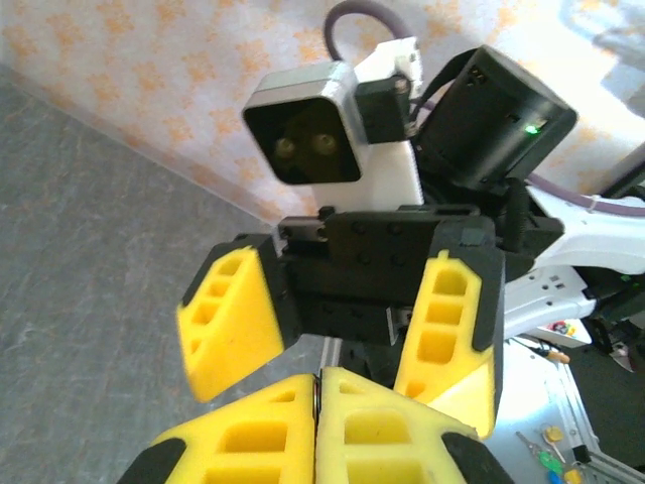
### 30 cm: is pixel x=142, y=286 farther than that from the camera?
yes

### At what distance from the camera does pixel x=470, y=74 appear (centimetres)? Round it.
approximately 21 cm

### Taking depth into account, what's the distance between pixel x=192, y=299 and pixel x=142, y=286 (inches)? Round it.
approximately 15 in

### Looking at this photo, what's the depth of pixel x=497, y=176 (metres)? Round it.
approximately 0.22 m

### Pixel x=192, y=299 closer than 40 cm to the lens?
yes

